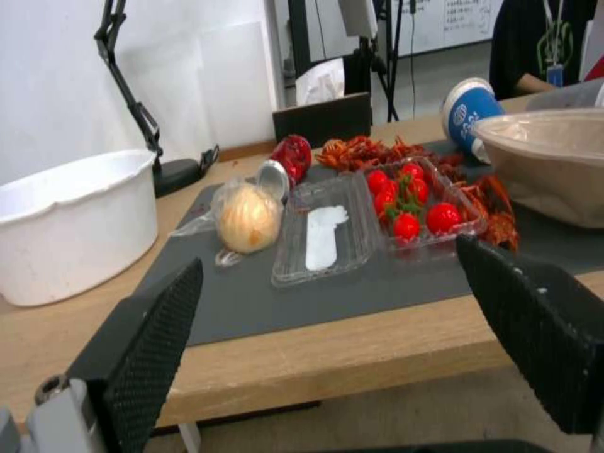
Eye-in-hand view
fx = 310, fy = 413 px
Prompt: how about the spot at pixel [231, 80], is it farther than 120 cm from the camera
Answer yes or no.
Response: No

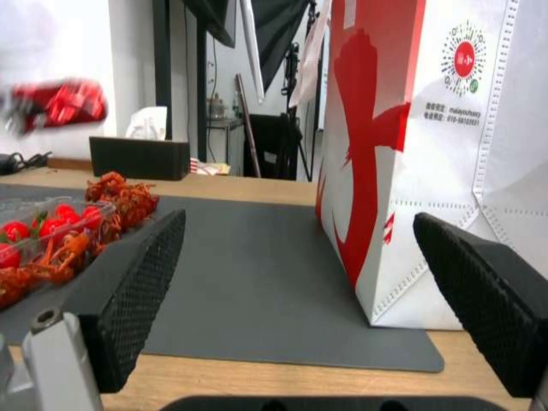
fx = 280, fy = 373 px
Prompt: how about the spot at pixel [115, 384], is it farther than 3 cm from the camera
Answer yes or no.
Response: Yes

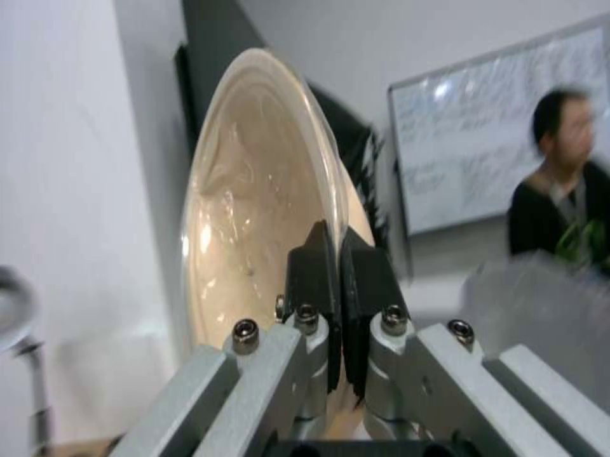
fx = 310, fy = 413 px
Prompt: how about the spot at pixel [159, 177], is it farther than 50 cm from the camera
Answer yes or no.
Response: Yes

